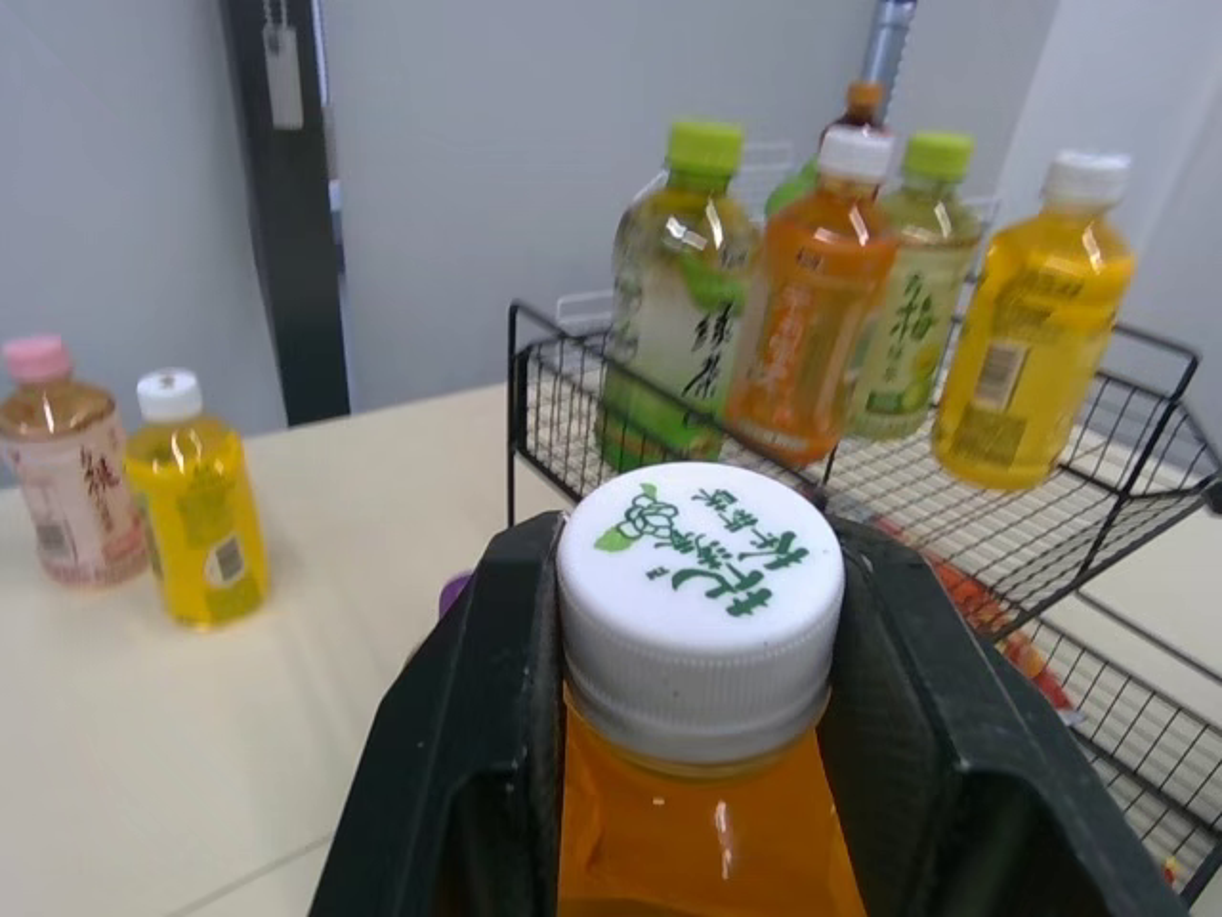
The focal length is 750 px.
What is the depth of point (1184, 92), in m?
0.878
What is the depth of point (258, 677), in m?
0.424
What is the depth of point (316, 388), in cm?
81.0
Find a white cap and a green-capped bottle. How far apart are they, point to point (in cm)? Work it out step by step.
White cap: pixel (701, 574), depth: about 7.8 cm
Green-capped bottle: pixel (684, 239), depth: about 32.2 cm
Offset in the image plane: about 10.8 cm
Depth offset = 32.2 - 7.8 = 24.4 cm
Straight-line distance = sqrt(offset in the image plane^2 + depth offset^2) = sqrt(10.8^2 + 24.4^2) = 26.7 cm
